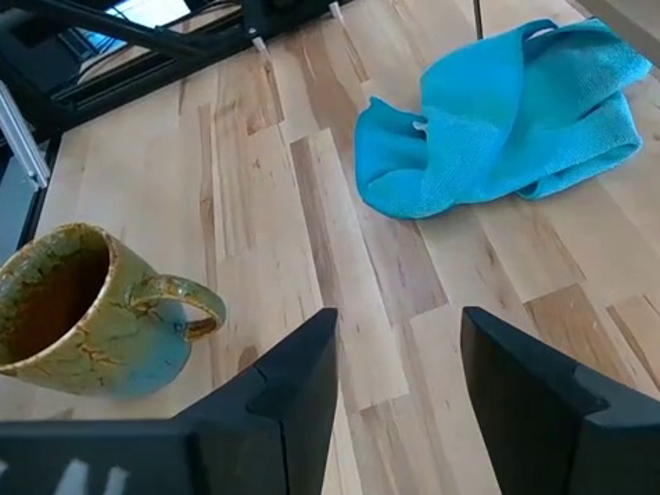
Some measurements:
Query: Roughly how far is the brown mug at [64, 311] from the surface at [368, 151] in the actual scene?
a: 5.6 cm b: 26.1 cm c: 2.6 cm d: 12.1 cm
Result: b: 26.1 cm
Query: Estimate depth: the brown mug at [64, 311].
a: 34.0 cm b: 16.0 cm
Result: a: 34.0 cm
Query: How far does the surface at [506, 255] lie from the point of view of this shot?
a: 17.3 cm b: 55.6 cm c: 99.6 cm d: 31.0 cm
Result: d: 31.0 cm
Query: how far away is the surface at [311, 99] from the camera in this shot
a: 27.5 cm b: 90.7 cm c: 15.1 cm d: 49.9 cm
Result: d: 49.9 cm
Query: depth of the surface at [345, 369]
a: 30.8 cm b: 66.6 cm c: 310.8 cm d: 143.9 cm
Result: a: 30.8 cm
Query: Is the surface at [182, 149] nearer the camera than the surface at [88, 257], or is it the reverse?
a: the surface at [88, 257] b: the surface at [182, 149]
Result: a: the surface at [88, 257]
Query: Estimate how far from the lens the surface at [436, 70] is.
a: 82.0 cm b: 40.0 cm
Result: b: 40.0 cm
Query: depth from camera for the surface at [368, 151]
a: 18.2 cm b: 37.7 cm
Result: b: 37.7 cm
